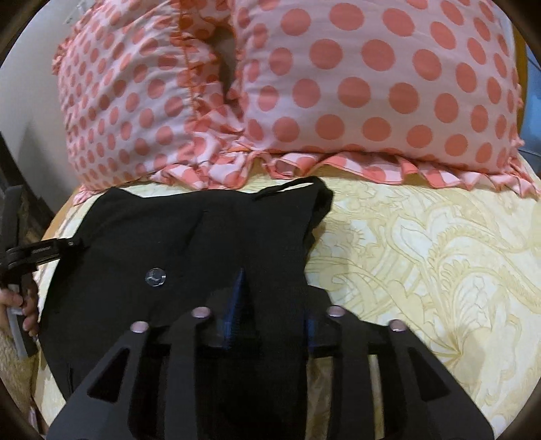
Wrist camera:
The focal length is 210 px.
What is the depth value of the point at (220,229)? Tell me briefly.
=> 154mm from the camera.
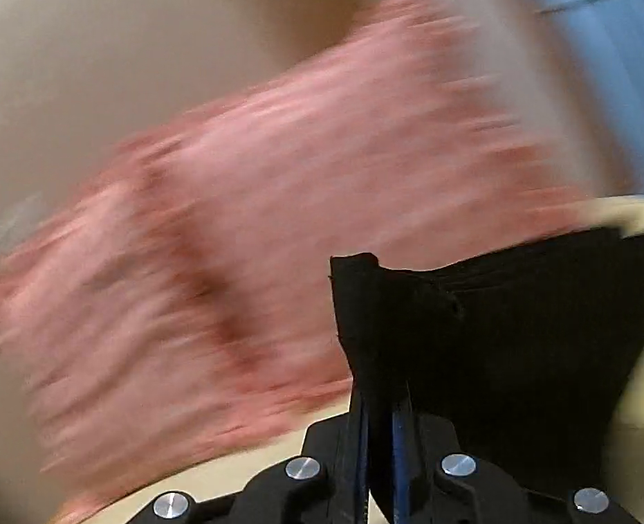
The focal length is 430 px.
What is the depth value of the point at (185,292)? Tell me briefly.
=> 578mm from the camera.
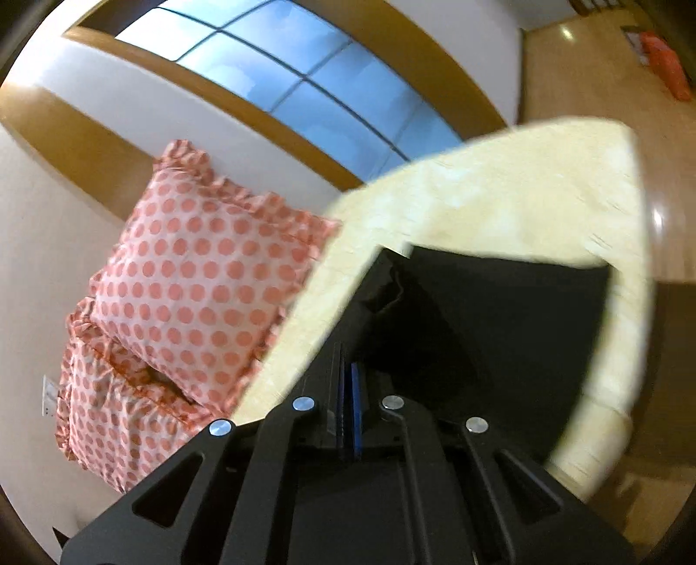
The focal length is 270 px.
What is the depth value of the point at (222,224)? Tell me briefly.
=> 414mm from the camera.
